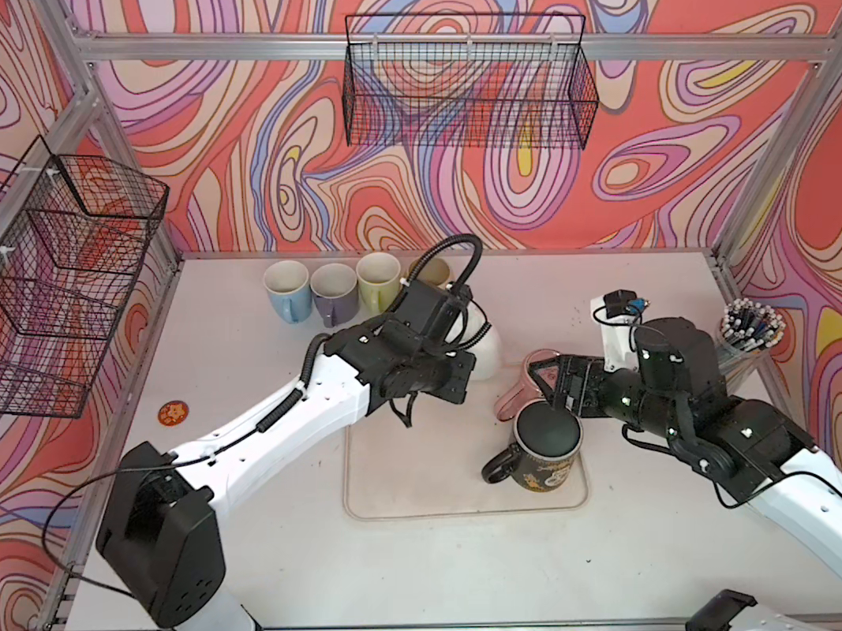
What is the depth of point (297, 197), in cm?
115.8
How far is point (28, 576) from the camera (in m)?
0.823
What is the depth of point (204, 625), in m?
0.558
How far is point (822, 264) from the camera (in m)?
0.962
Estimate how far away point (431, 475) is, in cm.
91.6
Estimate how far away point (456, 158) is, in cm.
110.5
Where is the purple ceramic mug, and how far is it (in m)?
(335, 294), 1.060 m
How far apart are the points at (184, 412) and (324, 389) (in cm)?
56.2
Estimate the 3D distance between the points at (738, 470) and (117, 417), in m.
0.983
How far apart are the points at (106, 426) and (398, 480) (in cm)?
54.2
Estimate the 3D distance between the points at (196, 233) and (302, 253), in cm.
22.7
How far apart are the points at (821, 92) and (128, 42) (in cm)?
112.5
